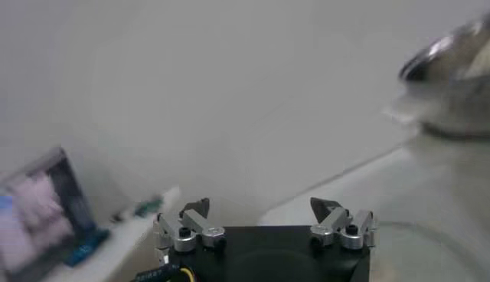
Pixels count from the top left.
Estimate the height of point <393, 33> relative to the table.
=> ~9.8 inches
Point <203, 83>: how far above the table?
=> ~15.3 inches
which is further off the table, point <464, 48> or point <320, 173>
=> Point <464, 48>
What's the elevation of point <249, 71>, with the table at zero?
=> ~13.8 inches
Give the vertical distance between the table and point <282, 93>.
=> ~10.3 inches
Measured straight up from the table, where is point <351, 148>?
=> ~2.0 inches
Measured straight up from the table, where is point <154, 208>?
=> ~8.4 inches
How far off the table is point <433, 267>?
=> ~0.0 inches
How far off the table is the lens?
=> ~12.3 inches
